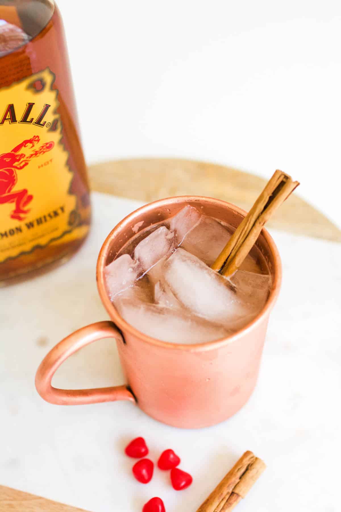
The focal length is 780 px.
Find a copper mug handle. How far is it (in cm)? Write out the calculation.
Location: (64, 355)
Edge pixels: (52, 403), (112, 322)
Size in the image = sqrt((112 - 52)^2 + (403 - 322)^2) = 101 px
Real size: about 4.7 cm
Depth = focal length * real size / size in the image = 780 * 4.7 / 101 = 36.3 cm
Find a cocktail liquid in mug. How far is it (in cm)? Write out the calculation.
Location: (186, 280)
Edge pixels: (104, 270), (267, 293)
Size in the image = sqrt((267 - 104)^2 + (293 - 270)^2) = 165 px
Real size: about 8.1 cm
Depth = focal length * real size / size in the image = 780 * 8.1 / 165 = 38.3 cm
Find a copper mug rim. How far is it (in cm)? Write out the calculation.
Location: (171, 344)
Edge pixels: (96, 266), (278, 291)
Size in the image = sqrt((278 - 96)^2 + (291 - 266)^2) = 184 px
Real size: about 8.5 cm
Depth = focal length * real size / size in the image = 780 * 8.5 / 184 = 36.0 cm
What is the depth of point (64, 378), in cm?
44.6
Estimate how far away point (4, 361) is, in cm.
45.4
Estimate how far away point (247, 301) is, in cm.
37.9
